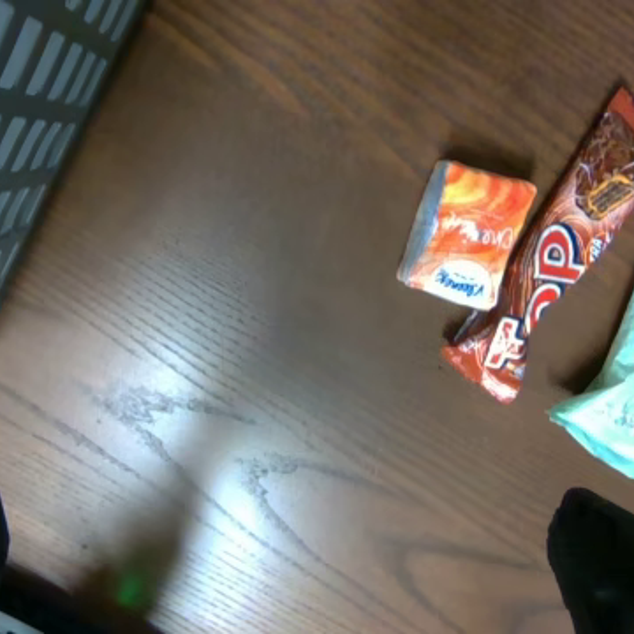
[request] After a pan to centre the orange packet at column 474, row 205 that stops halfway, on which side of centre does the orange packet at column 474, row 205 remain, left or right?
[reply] right
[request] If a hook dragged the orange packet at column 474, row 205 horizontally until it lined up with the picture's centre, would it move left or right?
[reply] left
